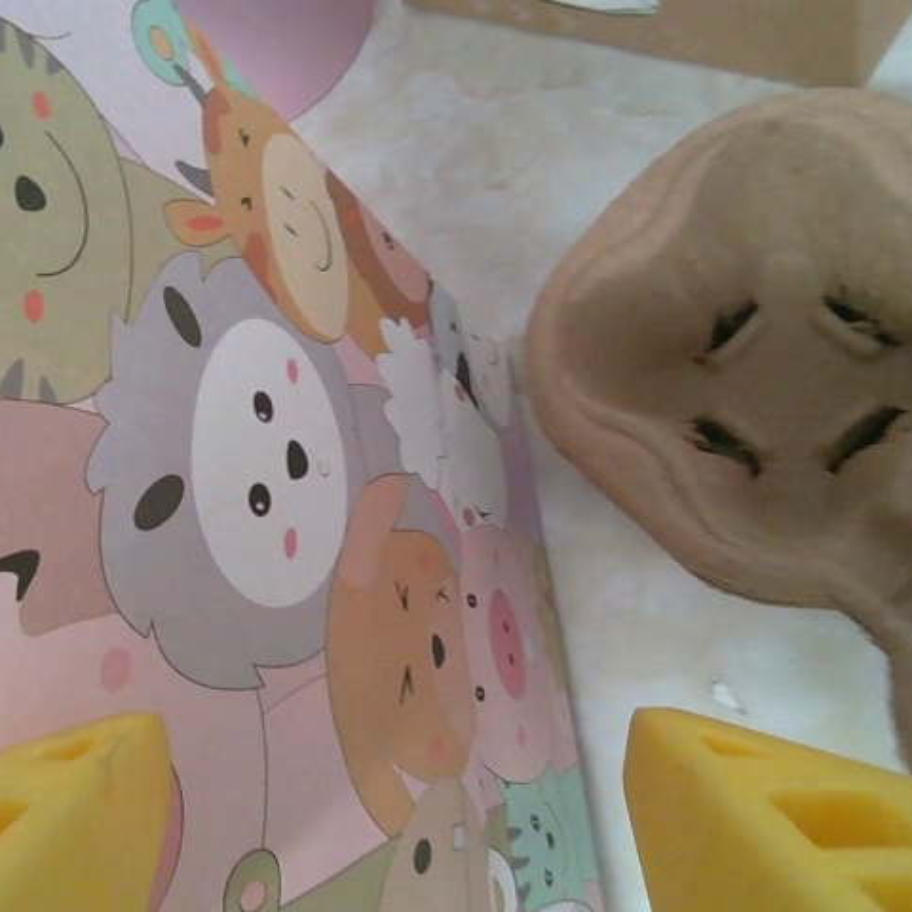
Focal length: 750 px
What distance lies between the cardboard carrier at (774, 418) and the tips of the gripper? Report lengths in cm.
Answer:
14.9 cm
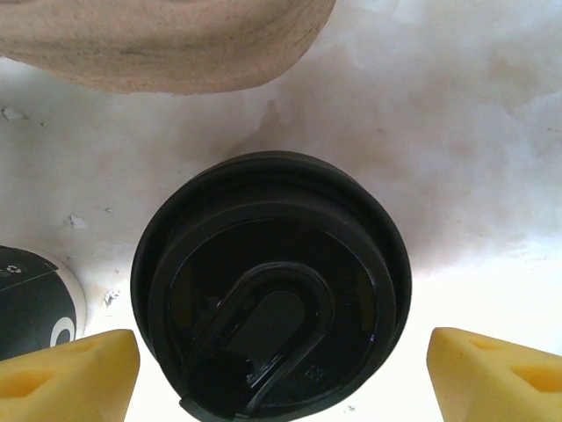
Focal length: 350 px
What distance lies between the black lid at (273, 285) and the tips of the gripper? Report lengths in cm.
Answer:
1.6 cm
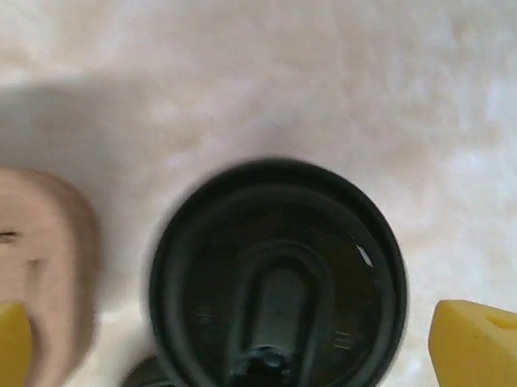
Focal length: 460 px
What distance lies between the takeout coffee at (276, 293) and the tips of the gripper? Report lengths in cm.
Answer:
5.3 cm
